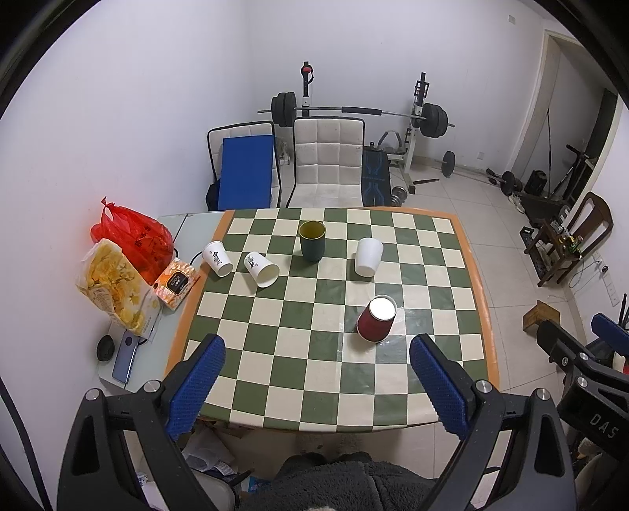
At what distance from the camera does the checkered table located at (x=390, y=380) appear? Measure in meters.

Looks like 0.501 metres.

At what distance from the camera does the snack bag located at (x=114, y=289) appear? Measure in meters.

Looks like 0.421 metres.

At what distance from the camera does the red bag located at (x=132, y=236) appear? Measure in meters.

Looks like 0.565 metres.

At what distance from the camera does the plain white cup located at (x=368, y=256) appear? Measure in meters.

Looks like 0.632 metres.

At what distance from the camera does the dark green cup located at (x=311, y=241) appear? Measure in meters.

Looks like 0.623 metres.

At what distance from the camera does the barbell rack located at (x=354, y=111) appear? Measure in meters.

Looks like 1.699 metres.

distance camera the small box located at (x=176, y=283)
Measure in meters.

It's 0.605 metres away.

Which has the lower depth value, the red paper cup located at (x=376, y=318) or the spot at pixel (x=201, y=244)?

Looks like the red paper cup located at (x=376, y=318).

